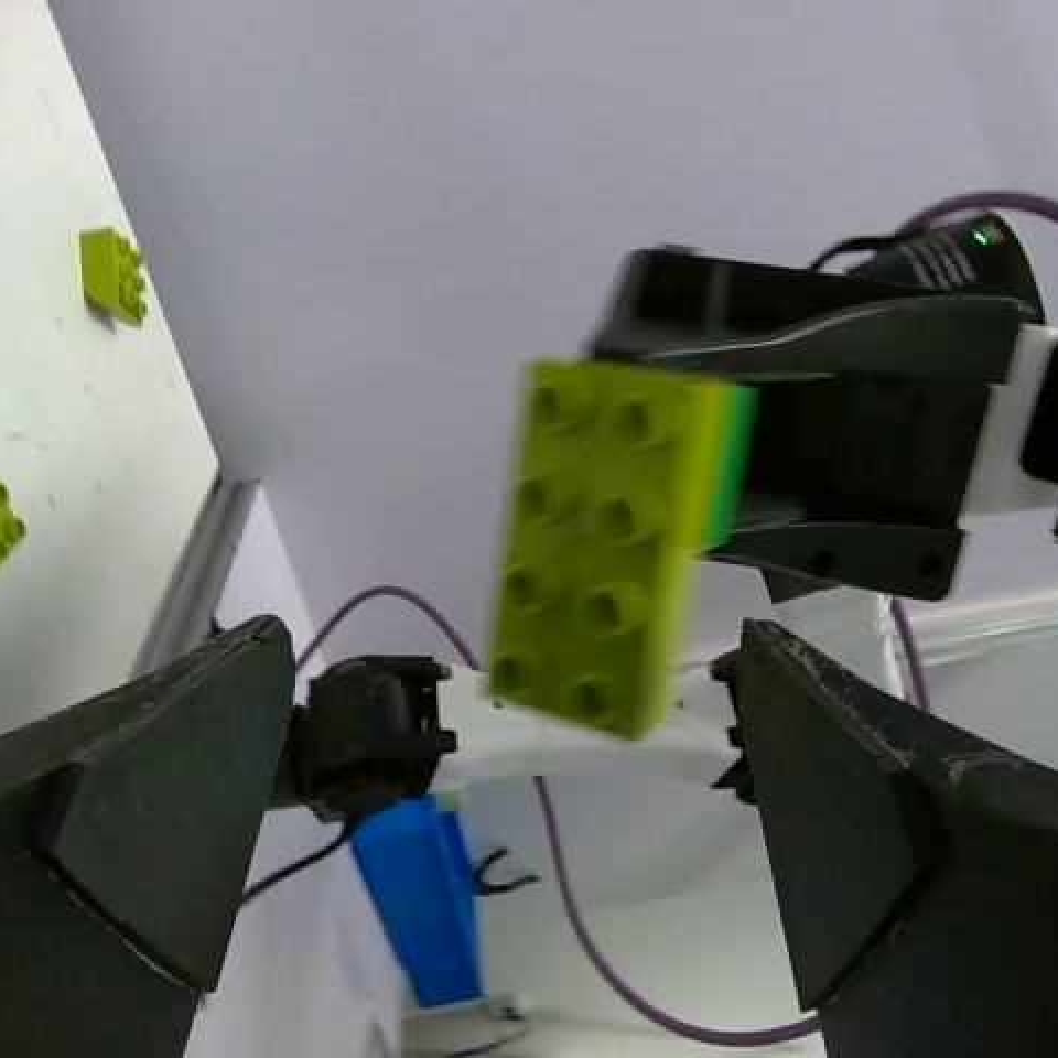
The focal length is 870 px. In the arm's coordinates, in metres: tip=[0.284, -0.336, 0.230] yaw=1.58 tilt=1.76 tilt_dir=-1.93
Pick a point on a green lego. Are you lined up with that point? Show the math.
Green lego: at (631, 450)
Going straight down, the gripper lands at: (512, 634)
Offset right in the image ~ -0.026 m, ignoring height (the point only appears right of the landing spot because of the viewpoint)
Offset up in the image ~ -0.008 m, ignoring height (the point only appears above the landing spot because of the viewpoint)
Image right, in the arm's axes = (cos(yaw), sin(yaw)) = (cos(1.58), sin(1.58)) = (-0.009, 1.000)
Image up, in the arm's axes = (-sin(yaw), cos(yaw)) = (-1.000, -0.009)
Move = offset right * image right + offset up * image up = -0.026 * (-0.009, 1.000) + (-0.008) * (-1.000, -0.009) = (0.008, -0.026) m
New position = tip + move = (0.284, -0.336) + (0.008, -0.026) = (0.292, -0.362) m
Length of the move = sqrt(0.008**2 + (-0.026)**2) = 0.027 m
Lined up (within 0.02 m)? 0.027 >= 0.02, so no
